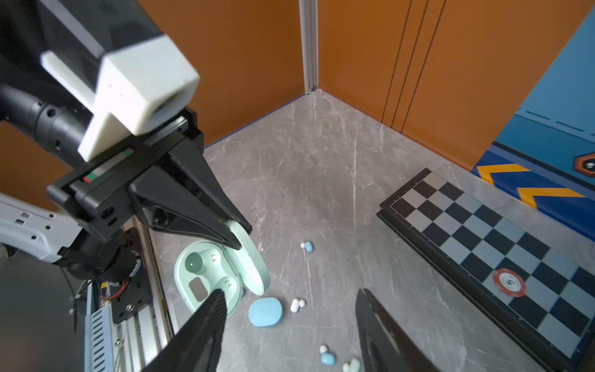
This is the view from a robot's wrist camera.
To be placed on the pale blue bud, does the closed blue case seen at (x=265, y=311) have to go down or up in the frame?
Up.

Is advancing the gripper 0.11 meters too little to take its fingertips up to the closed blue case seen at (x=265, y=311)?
Yes.

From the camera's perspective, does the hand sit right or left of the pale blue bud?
Left.

